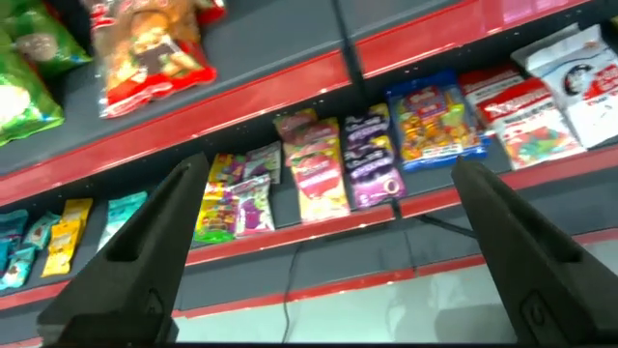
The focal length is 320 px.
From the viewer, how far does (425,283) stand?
3.282 feet

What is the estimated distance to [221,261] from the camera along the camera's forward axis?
119.6 centimetres

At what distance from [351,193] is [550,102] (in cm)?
42.1

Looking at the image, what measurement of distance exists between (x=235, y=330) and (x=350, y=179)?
2.547ft

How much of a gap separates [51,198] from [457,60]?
4.147ft

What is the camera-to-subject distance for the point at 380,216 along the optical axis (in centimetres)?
68.9

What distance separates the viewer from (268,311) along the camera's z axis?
3.719ft

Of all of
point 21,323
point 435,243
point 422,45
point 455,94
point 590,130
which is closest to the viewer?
point 422,45

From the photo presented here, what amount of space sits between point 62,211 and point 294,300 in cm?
81.8

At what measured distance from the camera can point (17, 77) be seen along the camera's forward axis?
0.477 meters

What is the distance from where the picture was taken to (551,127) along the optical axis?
60.6cm

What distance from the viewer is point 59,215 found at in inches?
40.79

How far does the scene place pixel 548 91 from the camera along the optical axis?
614mm

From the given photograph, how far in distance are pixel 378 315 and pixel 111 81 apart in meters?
0.944

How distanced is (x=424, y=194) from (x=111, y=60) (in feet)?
1.906

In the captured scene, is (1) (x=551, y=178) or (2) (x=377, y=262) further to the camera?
(2) (x=377, y=262)

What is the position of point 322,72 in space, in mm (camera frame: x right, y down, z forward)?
(15, -119, 353)

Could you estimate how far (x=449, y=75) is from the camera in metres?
0.725

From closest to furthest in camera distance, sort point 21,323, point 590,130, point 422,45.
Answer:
point 422,45 < point 590,130 < point 21,323

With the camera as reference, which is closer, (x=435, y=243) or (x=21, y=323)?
(x=435, y=243)

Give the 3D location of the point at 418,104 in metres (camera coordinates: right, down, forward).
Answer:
(0.248, -0.171, 0.716)

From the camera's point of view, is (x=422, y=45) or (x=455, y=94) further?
(x=455, y=94)

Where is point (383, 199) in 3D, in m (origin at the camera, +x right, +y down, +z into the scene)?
(0.158, 0.040, 0.670)
